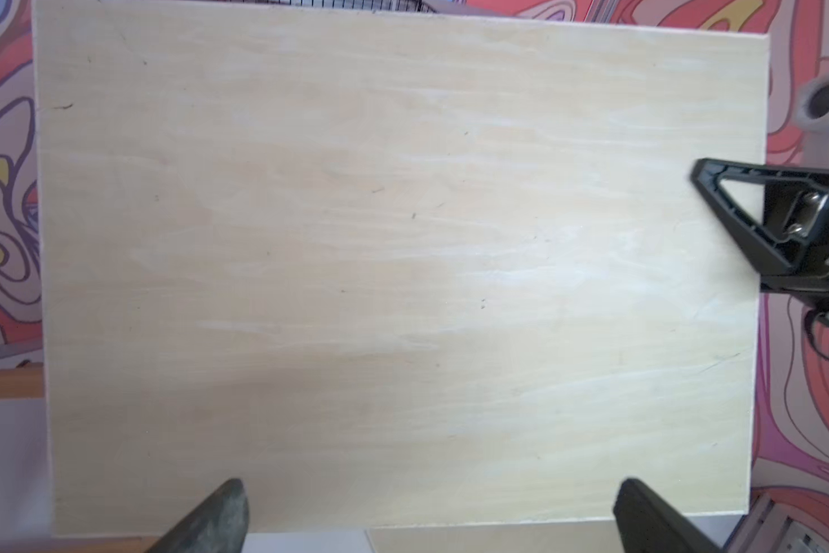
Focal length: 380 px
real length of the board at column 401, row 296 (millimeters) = 429
